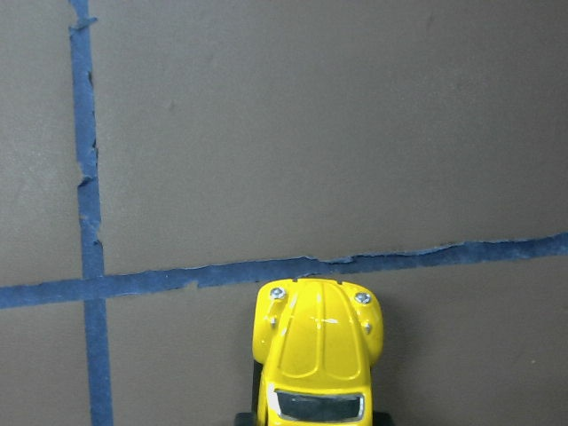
the surface at column 447, row 43 camera range (mm):
188
depth of the surface at column 405, row 390 (mm):
173
distance from camera to the surface at column 358, row 335 (mm):
140
depth excess of the surface at column 412, row 285 over the surface at column 283, row 411 (mm):
51
range to the surface at column 195, row 135 (mm):
191
the surface at column 213, row 146 depth from viewpoint (mm):
190
